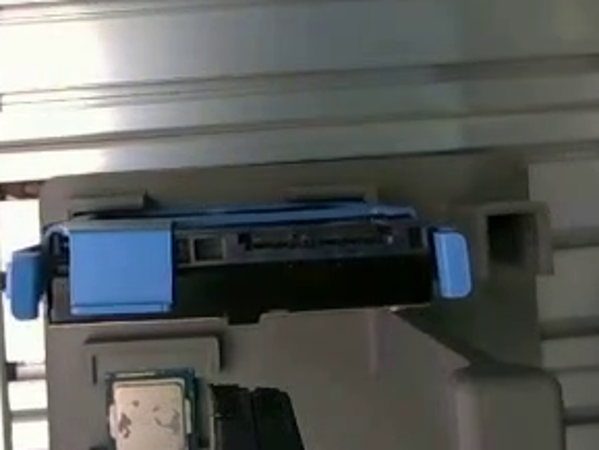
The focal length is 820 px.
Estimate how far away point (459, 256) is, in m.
0.20
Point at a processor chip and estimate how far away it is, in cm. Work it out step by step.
Location: (148, 403)
Edges: (108, 417), (191, 417)
Span in the image = 191 - 108 = 83 px
Physical span: about 3.5 cm
Depth = focal length * physical span / span in the image = 820 * 3.5 / 83 = 34.6 cm
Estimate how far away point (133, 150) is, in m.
0.37
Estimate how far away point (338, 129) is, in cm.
37.3
